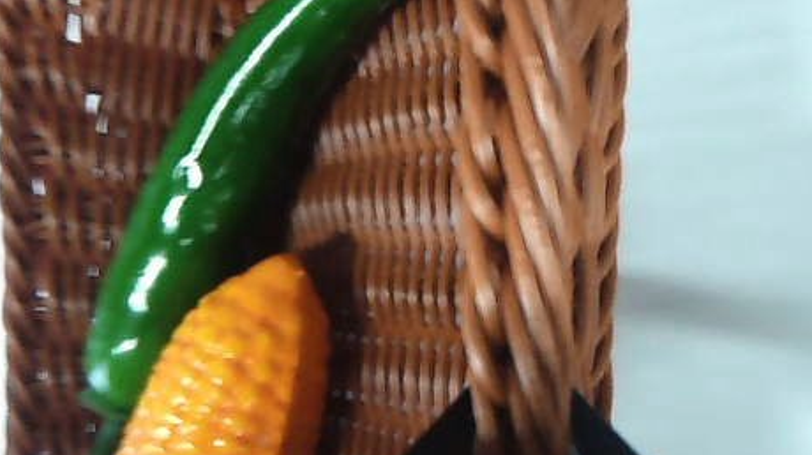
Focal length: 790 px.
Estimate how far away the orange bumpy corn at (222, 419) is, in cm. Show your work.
Actual size ≈ 4.1 cm
Endpoints: (144, 393), (315, 450)
Size in the image = √((315 − 144)² + (450 − 393)²) = 180 px
Distance = focal length × actual size / size in the image = 790 × 4.1 / 180 = 18.0 cm
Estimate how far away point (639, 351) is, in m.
0.24
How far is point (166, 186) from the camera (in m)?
0.20
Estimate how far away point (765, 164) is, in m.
0.22
